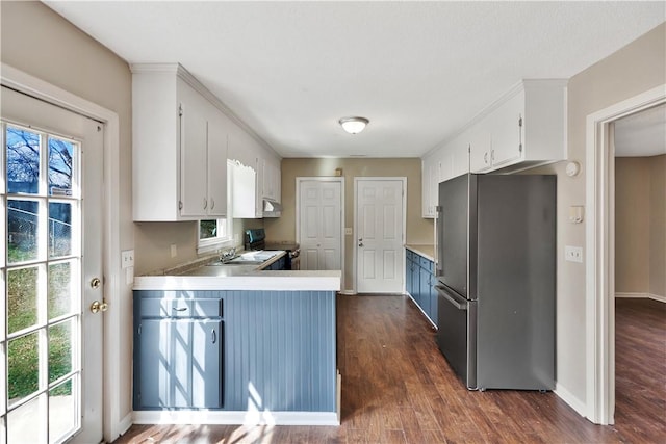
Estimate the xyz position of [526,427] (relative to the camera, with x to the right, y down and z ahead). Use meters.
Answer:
(1.25, 1.34, 2.04)

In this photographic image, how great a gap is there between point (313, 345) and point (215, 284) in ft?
2.48

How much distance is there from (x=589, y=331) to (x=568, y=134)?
139cm

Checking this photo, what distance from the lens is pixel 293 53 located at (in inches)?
74.5

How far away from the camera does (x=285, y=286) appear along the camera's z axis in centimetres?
205

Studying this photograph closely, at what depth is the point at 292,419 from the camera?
6.80ft

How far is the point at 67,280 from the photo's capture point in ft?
5.52

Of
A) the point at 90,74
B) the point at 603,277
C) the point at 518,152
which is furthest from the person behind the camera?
the point at 518,152

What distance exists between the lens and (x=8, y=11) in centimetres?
133

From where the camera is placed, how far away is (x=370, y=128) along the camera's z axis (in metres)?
3.55

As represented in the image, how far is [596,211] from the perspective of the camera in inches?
81.2

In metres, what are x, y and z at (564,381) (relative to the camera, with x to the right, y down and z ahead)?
(1.73, 1.19, 2.35)

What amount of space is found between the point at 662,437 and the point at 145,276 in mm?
3468

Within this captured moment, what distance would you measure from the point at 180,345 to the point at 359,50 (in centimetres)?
217

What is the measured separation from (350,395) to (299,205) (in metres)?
3.49

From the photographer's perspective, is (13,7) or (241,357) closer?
(13,7)

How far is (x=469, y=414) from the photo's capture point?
2.18 m

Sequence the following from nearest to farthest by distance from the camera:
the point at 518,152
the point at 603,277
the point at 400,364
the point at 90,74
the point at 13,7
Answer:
the point at 13,7, the point at 90,74, the point at 603,277, the point at 518,152, the point at 400,364

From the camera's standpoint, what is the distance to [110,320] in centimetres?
192

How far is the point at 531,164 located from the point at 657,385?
6.67ft

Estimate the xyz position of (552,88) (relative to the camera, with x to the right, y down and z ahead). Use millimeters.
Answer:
(1619, -984, 2322)

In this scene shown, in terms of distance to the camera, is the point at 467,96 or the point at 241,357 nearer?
the point at 241,357
